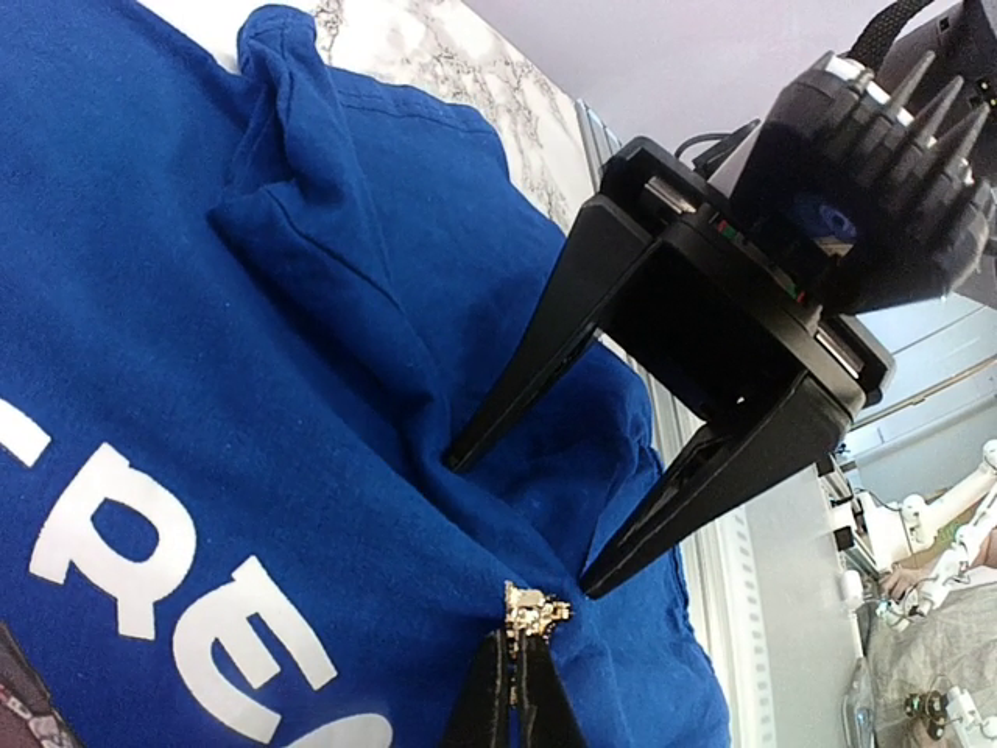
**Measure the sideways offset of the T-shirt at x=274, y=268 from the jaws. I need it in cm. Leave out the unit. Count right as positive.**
-5.8

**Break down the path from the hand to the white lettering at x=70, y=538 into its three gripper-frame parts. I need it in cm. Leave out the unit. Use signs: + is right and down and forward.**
[-7.7, -3.5, -1.3]

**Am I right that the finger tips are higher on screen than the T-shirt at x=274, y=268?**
No

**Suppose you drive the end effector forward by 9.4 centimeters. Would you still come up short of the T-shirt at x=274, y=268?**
No

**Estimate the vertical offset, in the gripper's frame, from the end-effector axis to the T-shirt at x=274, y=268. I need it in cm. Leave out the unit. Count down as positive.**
-6.4

